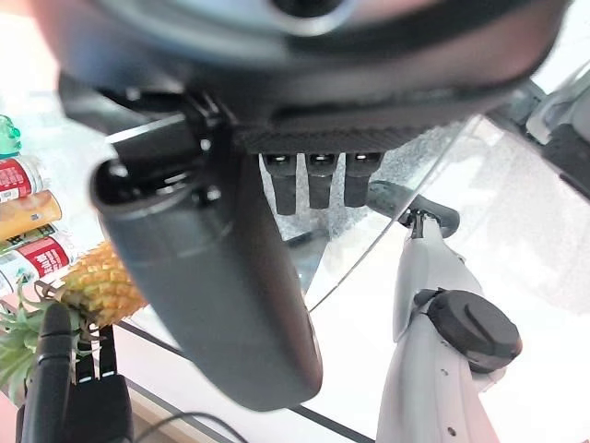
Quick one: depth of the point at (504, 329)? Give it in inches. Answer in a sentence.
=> The point at (504, 329) lies at roughly 10.6 inches from the camera.
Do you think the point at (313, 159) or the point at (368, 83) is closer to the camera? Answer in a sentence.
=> Between the point at (313, 159) and the point at (368, 83), the one that comes first in depth is the point at (368, 83).
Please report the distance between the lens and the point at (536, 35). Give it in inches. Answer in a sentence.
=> As far as I can tell, the point at (536, 35) is 1.7 inches from the camera.
